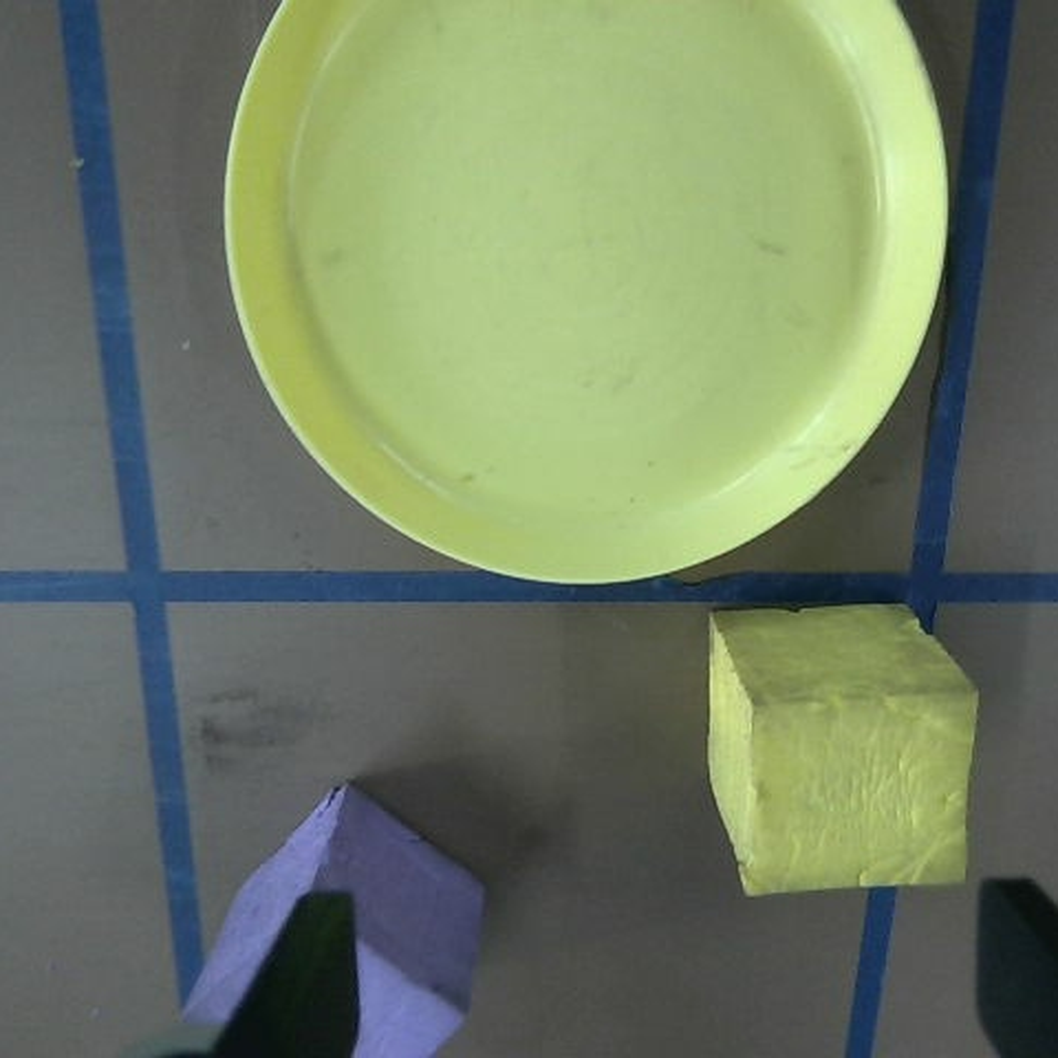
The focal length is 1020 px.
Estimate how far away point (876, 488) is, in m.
0.304
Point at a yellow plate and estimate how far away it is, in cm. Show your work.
Position in the image: (585, 265)
Opposite edges: (234, 290), (935, 290)
Size in the image = 935 - 234 = 701 px
Actual size: about 18.3 cm
Depth = focal length * actual size / size in the image = 1020 * 18.3 / 701 = 26.6 cm
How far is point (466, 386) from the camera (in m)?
0.288
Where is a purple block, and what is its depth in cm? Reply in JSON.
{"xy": [417, 902], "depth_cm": 31.0}
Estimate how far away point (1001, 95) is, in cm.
27.1
